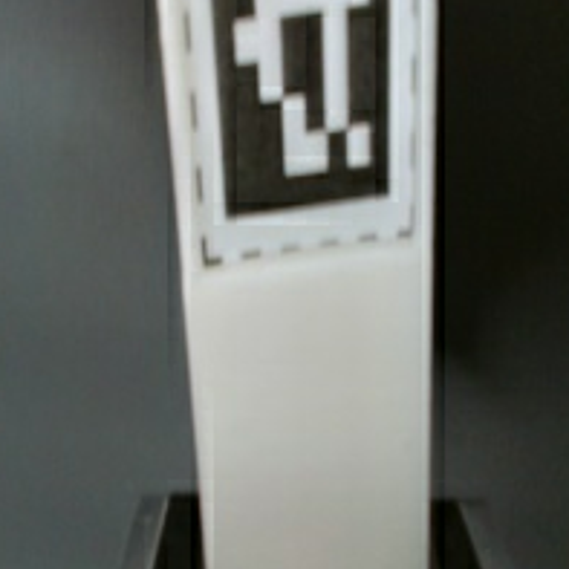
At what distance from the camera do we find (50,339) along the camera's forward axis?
0.134 m

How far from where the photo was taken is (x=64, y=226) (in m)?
0.125

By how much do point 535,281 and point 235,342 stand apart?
0.089m

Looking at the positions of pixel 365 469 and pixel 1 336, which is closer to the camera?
pixel 365 469

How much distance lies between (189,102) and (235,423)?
2.7 cm

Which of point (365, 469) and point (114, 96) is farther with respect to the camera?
point (114, 96)

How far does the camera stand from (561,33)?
0.107 m

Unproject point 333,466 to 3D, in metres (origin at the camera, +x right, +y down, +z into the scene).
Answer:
(0.007, 0.016, 0.069)

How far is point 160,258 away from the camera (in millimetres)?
120

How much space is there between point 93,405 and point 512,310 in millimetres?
118

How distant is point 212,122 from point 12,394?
0.371 feet

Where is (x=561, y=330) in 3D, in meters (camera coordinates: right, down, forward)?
(0.073, 0.007, 0.120)

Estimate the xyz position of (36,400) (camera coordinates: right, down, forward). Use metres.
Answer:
(-0.076, 0.020, 0.140)

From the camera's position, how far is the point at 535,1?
10.7 cm

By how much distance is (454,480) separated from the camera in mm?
133

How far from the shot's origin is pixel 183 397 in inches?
4.99

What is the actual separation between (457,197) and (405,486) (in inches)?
2.46

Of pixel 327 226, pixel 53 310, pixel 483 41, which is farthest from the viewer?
pixel 53 310

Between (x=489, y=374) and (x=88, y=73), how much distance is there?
0.375 feet

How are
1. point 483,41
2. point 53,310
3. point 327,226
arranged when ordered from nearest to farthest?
1. point 327,226
2. point 483,41
3. point 53,310

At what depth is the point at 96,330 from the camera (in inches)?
5.08

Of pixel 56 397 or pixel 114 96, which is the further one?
pixel 56 397

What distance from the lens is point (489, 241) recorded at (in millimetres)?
119
